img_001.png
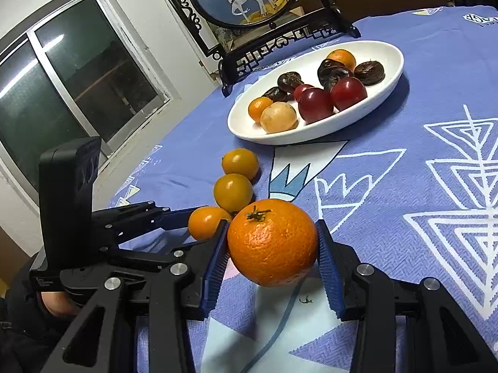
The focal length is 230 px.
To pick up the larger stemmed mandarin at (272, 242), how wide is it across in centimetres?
roughly 4.2 cm

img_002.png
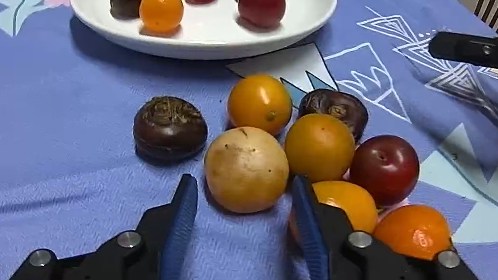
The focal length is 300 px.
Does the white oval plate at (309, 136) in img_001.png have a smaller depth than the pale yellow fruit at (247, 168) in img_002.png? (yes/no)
no

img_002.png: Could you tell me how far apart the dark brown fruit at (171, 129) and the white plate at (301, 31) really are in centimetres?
roughly 11.5 cm

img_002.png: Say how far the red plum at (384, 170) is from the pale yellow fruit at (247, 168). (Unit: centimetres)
roughly 6.7 cm

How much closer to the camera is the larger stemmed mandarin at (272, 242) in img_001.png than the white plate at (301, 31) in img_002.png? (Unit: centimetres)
11.2 cm

